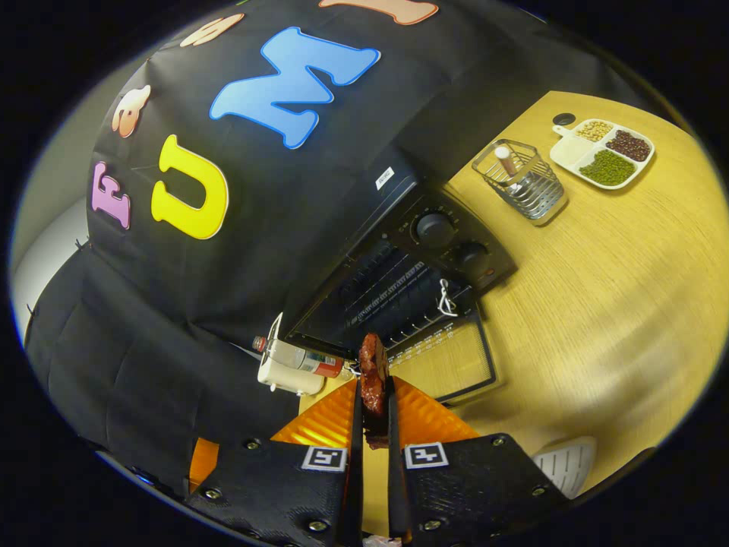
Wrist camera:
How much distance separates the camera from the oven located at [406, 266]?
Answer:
The camera is 401 millimeters from the oven located at [406, 266].
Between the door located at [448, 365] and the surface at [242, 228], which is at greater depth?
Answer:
The surface at [242, 228] is further.
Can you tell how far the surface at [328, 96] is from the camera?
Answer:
The camera is 379 millimeters from the surface at [328, 96].
